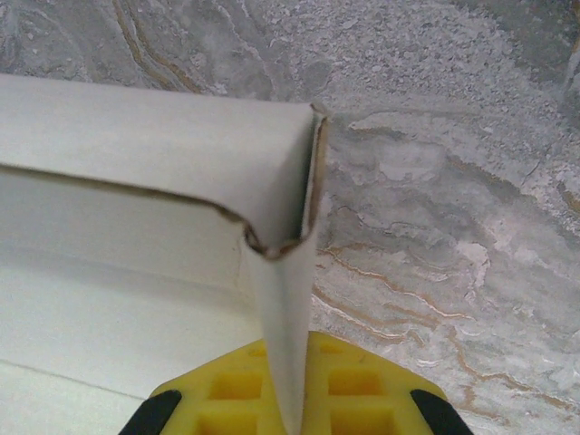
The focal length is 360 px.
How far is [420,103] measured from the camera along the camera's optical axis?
0.446 ft

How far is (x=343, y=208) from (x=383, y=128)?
0.116 ft

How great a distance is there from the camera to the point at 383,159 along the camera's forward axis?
0.458ft

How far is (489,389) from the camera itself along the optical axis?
140mm

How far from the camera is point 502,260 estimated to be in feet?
0.445

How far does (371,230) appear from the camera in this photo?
143 millimetres

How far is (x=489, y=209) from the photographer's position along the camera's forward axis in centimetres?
13.5

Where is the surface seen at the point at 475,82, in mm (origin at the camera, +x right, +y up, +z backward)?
(69, 51, -132)

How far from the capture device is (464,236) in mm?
137

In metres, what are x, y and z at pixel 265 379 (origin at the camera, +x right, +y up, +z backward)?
(-0.005, -0.032, -0.070)

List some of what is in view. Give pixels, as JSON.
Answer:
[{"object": "plain white thin-cardboard paper box", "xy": [155, 136]}]

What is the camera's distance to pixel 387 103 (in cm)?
13.8

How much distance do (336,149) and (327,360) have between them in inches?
3.51

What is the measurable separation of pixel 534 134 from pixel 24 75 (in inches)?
8.58
